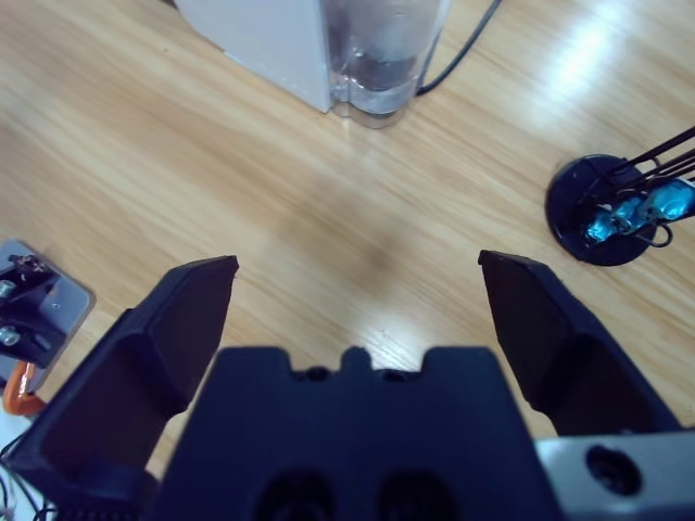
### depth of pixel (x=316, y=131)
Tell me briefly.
Pixel (x=316, y=131) is at a depth of 32.4 cm.

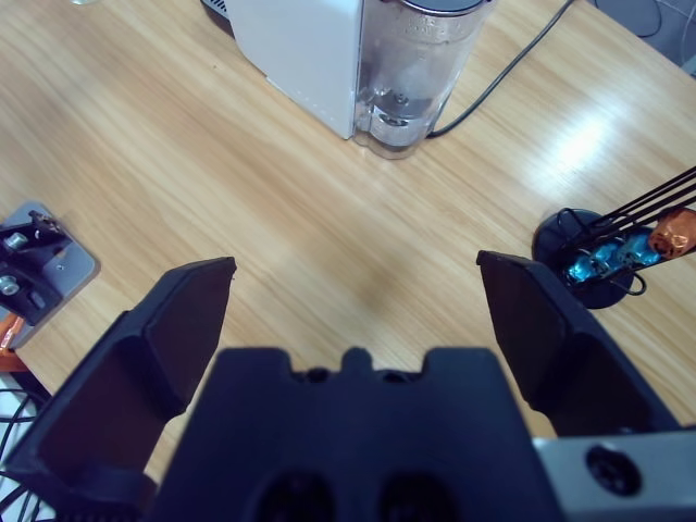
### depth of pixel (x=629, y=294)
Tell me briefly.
Pixel (x=629, y=294) is at a depth of 34.4 cm.

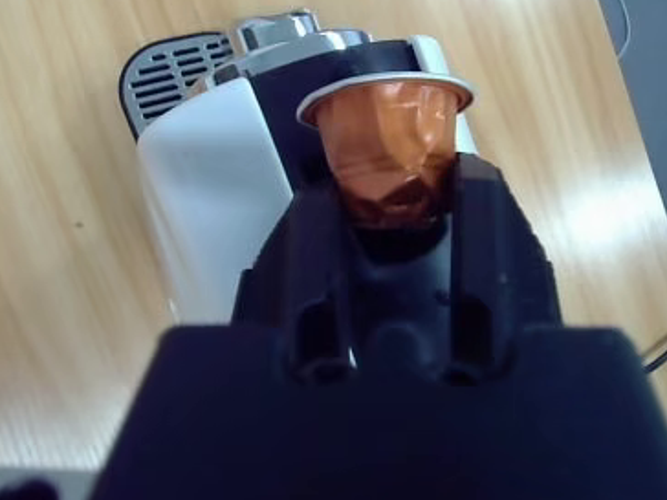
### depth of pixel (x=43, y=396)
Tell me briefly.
Pixel (x=43, y=396) is at a depth of 31.6 cm.

